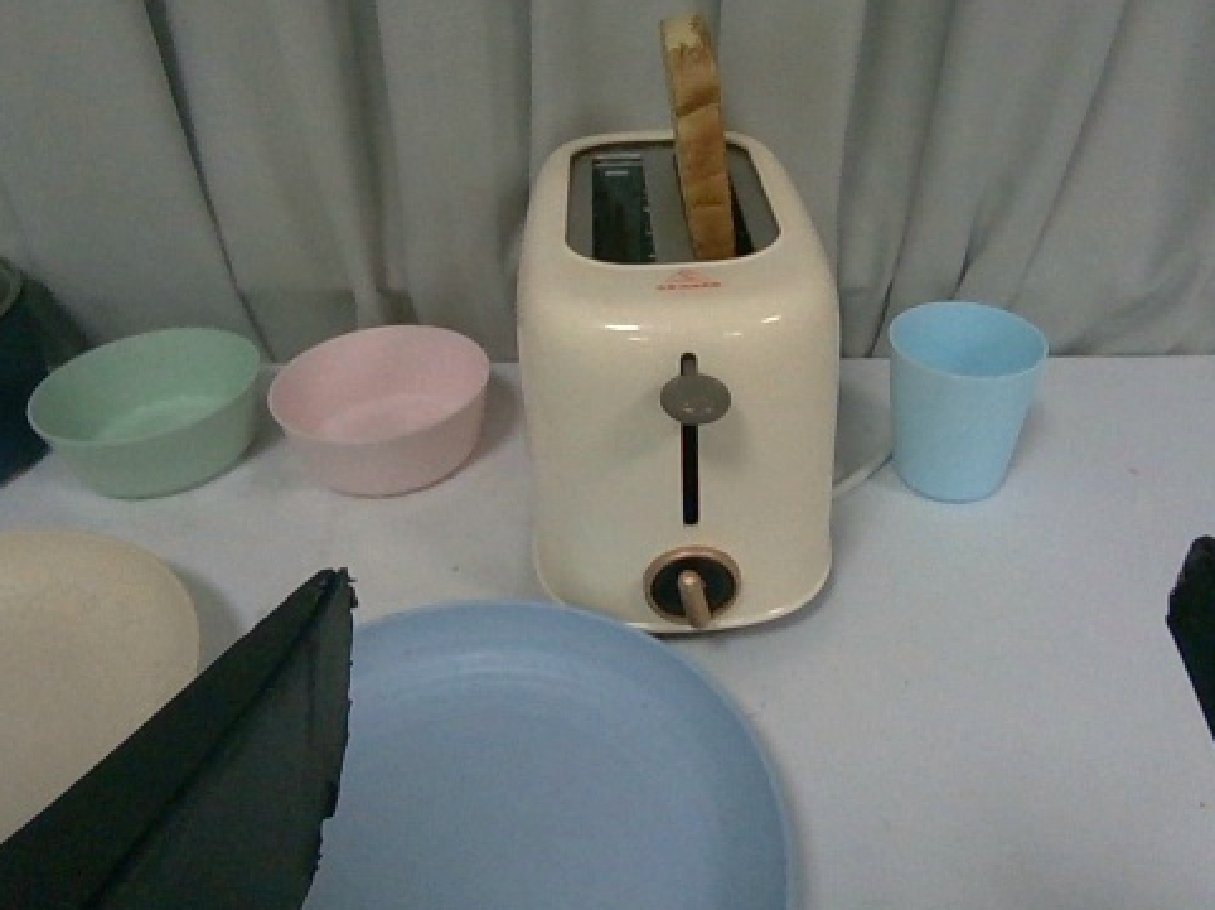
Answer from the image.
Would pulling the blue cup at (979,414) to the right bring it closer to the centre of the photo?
No
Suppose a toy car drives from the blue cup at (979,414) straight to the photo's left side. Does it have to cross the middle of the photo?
Yes
